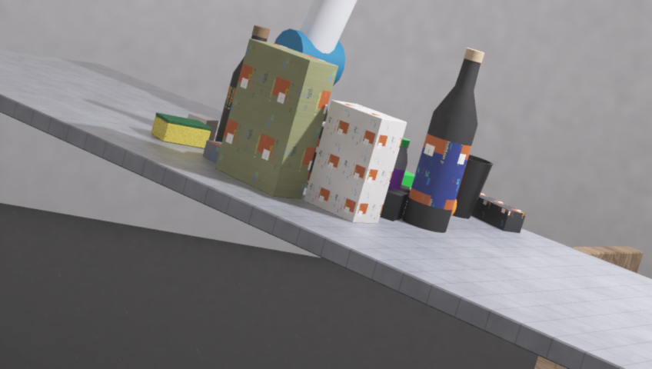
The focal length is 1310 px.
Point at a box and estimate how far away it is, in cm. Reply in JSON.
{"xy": [354, 162], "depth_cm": 203.3}
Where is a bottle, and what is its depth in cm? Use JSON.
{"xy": [445, 152], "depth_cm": 212.2}
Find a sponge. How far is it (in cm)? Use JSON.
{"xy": [181, 131], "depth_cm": 229.3}
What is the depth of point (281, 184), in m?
2.06
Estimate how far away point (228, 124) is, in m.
2.15
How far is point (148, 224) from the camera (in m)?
5.13
